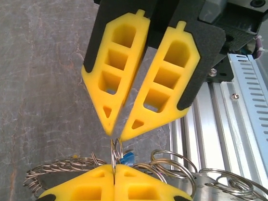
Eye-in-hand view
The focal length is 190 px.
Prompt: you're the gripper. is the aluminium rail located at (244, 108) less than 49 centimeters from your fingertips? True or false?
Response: true

